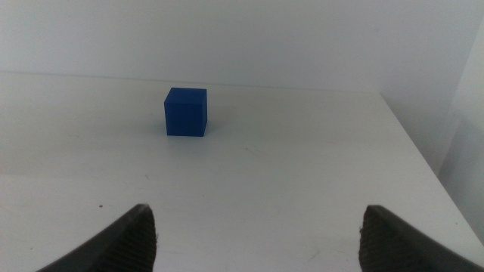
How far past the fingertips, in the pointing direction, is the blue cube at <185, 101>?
33.6 centimetres
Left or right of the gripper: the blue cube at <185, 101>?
left
